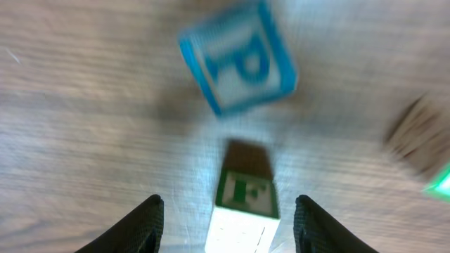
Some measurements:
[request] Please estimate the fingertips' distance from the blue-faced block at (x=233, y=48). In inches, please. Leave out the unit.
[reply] 2.5
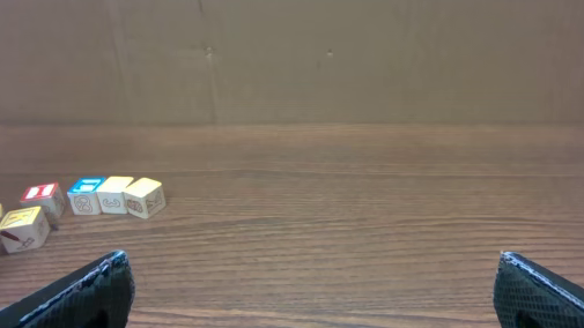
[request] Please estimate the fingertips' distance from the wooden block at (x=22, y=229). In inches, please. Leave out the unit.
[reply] 15.1
